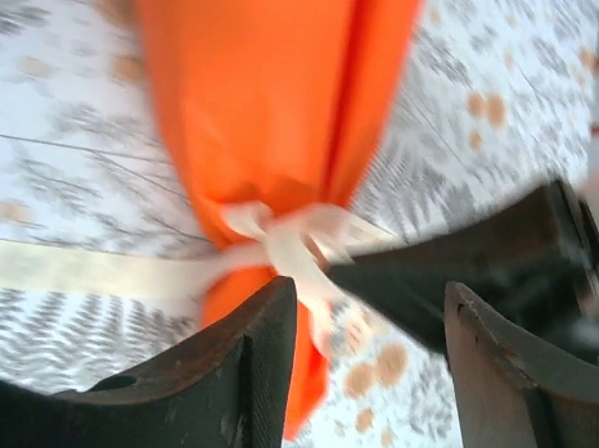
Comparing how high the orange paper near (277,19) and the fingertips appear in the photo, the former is higher.
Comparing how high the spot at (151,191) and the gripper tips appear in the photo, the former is higher.
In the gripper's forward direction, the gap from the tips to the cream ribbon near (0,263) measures 6.6 centimetres.
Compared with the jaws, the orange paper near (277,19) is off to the left.
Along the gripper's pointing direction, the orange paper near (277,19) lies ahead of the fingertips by 16.9 centimetres.
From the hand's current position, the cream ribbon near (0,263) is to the left.
